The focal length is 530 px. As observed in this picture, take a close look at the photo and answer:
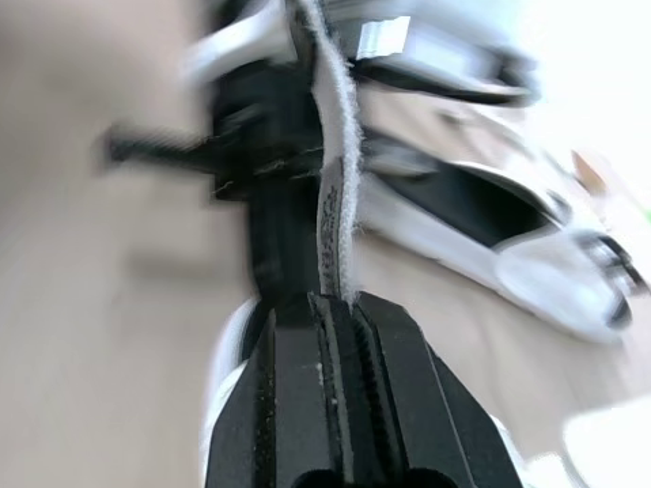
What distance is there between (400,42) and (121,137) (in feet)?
0.31

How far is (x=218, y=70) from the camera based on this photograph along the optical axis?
0.578 feet

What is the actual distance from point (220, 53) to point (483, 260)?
20.4 centimetres

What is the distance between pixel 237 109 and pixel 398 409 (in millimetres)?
136

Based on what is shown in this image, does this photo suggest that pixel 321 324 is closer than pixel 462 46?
Yes

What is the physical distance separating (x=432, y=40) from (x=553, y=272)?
0.768ft

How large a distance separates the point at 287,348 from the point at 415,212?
23.1cm

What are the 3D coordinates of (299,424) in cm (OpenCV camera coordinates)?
(-0.3, 2.1, 6.0)

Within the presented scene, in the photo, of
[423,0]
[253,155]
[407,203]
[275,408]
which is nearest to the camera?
[275,408]

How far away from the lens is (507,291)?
33.3 centimetres

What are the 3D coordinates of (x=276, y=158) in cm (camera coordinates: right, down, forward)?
(-1.6, -2.8, 17.6)

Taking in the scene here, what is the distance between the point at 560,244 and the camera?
1.012ft

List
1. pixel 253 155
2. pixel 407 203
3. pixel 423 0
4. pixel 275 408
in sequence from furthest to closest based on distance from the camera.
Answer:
1. pixel 407 203
2. pixel 253 155
3. pixel 423 0
4. pixel 275 408

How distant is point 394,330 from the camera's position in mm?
74

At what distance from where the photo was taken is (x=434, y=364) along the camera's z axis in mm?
71

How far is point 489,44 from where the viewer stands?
0.458 feet

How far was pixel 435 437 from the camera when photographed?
6.1cm

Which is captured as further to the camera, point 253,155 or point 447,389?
point 253,155

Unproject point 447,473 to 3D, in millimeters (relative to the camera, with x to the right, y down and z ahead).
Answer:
(13, 25, 58)

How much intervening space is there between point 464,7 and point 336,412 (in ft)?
0.37

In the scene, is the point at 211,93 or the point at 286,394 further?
the point at 211,93

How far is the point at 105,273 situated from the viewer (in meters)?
0.19

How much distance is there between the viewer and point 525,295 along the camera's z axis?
1.098 feet
